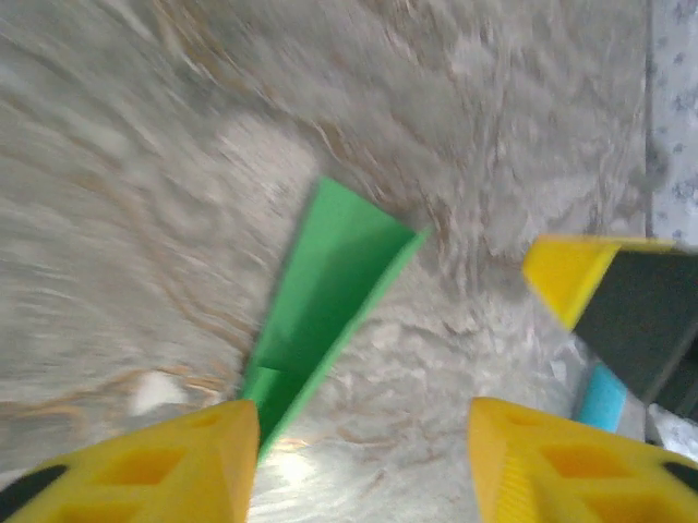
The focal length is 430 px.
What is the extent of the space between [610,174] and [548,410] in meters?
0.261

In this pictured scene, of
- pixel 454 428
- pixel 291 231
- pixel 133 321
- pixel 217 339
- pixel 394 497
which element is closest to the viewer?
pixel 133 321

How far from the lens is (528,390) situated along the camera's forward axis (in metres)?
0.372

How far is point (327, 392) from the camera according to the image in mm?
238

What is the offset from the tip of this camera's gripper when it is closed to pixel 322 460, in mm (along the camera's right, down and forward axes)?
(-19, 75, 144)

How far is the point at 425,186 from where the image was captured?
280 millimetres

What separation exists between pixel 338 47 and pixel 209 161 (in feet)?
0.330

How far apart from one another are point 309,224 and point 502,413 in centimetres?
15.9

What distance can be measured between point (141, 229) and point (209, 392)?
0.080m

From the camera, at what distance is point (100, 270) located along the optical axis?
0.548 feet

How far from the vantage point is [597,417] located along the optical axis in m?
0.408

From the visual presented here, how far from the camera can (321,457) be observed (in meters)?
0.237

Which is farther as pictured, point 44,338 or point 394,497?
point 394,497

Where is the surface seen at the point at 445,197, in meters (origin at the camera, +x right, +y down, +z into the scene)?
(0.062, -0.044, 0.293)

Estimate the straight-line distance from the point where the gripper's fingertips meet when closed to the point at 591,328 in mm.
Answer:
106

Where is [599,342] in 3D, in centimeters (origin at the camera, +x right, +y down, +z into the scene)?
(8.9, 2.9, 15.4)

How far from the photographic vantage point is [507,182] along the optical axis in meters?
0.339

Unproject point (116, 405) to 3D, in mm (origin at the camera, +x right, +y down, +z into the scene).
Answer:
(-97, 58, 172)

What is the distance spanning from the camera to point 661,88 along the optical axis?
557 mm

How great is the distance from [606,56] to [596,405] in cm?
36.0

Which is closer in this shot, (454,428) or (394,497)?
(394,497)

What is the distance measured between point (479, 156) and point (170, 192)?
0.221 meters

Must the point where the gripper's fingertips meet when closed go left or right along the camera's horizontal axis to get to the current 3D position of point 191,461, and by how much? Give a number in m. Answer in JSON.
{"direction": "left", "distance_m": 0.026}

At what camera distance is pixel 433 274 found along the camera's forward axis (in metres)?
0.288

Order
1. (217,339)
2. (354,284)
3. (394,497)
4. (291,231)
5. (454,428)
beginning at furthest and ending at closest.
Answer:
1. (454,428)
2. (394,497)
3. (354,284)
4. (291,231)
5. (217,339)

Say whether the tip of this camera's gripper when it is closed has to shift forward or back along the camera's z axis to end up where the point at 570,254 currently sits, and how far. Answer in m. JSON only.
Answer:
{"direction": "forward", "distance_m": 0.071}

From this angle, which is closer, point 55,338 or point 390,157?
point 55,338
